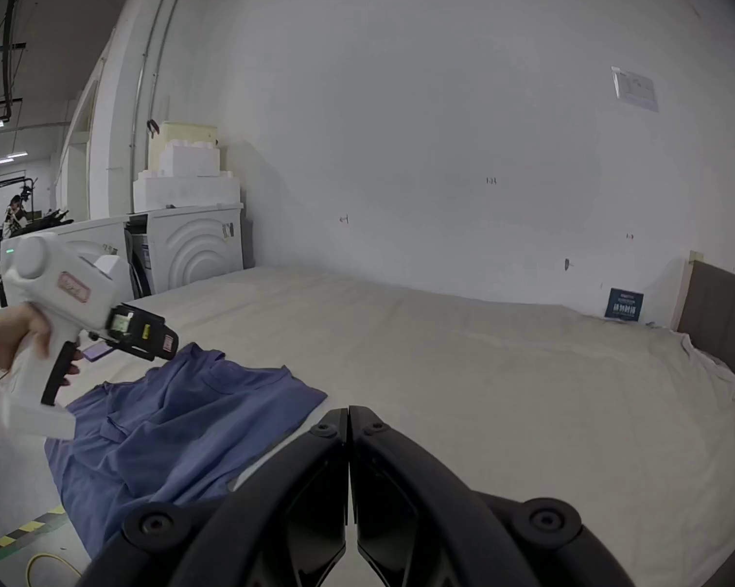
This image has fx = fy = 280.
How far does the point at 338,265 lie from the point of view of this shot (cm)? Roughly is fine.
About 132 centimeters from the camera.
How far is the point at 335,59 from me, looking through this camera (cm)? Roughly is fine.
About 103 centimeters.
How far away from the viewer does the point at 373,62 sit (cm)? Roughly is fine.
Its depth is about 97 centimeters.
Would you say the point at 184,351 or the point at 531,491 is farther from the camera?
The point at 184,351 is further away.
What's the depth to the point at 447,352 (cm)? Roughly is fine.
Maybe 60 centimeters.
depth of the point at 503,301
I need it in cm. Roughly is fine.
About 103 centimeters from the camera.
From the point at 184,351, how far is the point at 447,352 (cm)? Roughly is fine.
Looks like 57 centimeters.
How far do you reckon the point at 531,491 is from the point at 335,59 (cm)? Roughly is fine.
Just about 164 centimeters.
